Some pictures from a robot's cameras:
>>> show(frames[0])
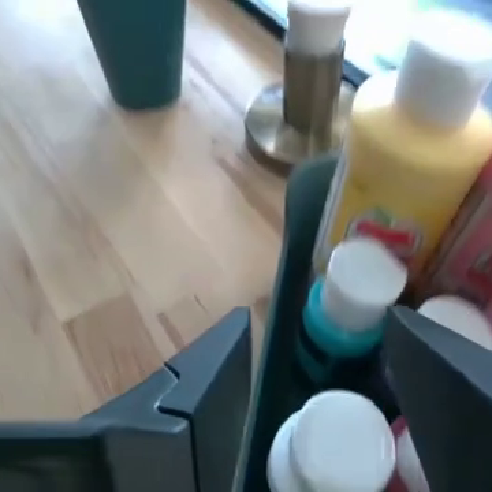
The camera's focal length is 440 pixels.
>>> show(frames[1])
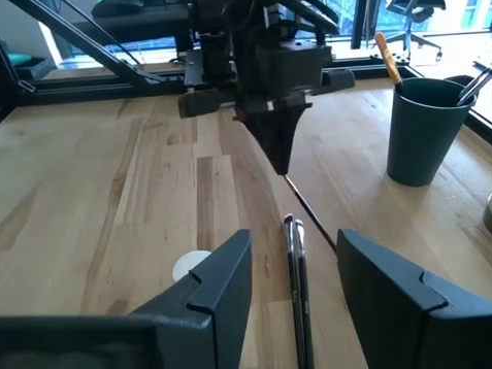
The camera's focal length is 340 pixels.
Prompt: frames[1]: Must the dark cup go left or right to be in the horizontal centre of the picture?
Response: left

